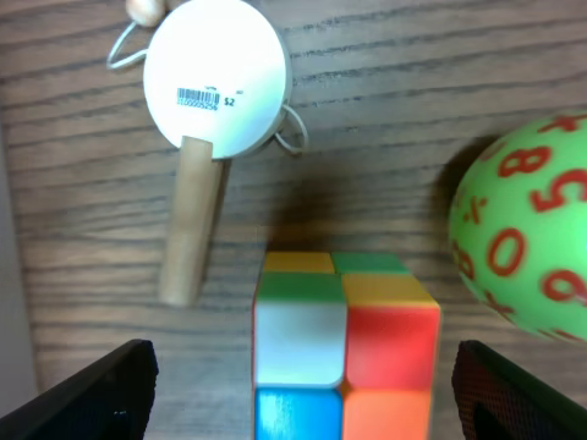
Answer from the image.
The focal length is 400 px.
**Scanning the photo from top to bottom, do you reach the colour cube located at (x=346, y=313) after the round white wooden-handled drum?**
yes

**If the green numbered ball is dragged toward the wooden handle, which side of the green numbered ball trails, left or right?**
right

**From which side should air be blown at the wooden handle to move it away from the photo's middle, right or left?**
right

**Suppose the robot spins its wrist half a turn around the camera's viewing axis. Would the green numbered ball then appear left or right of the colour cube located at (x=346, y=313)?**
left

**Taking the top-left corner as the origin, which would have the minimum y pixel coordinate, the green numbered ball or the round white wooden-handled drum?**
the round white wooden-handled drum

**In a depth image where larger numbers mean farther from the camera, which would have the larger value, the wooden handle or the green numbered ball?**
the wooden handle

